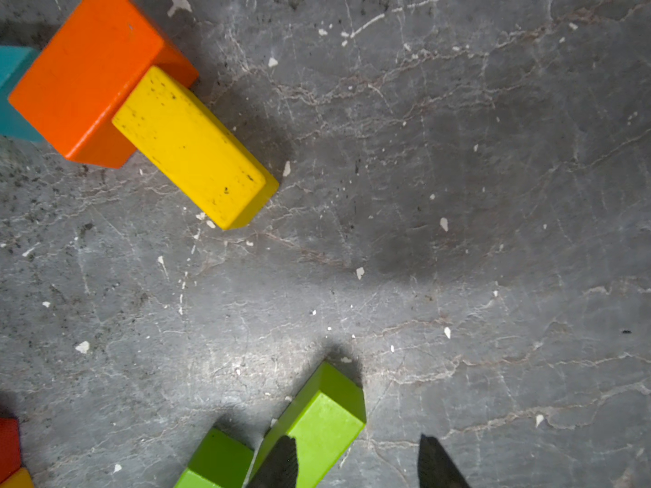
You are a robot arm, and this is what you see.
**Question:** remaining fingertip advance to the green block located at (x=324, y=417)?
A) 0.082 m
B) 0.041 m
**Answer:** B)

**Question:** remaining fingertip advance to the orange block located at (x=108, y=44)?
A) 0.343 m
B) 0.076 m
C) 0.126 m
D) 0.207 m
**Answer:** B)

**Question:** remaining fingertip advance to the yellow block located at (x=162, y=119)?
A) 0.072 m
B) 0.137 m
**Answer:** A)

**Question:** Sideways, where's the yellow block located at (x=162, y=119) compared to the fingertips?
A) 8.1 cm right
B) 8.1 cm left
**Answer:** B)

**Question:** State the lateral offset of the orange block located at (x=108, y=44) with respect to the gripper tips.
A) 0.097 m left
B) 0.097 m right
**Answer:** A)

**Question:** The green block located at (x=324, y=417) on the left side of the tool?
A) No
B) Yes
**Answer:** B)

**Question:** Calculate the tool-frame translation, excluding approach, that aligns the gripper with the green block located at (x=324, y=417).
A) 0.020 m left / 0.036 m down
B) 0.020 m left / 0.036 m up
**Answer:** A)

